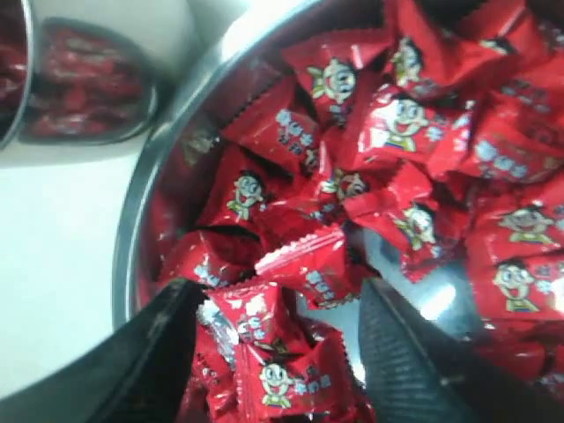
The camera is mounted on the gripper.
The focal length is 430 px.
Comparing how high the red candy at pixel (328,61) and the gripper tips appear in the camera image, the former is higher.
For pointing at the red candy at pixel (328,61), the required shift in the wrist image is up.
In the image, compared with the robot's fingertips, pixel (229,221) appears higher.
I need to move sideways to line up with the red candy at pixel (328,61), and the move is 1.4 cm right.
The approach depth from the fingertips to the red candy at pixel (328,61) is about 2.2 cm.
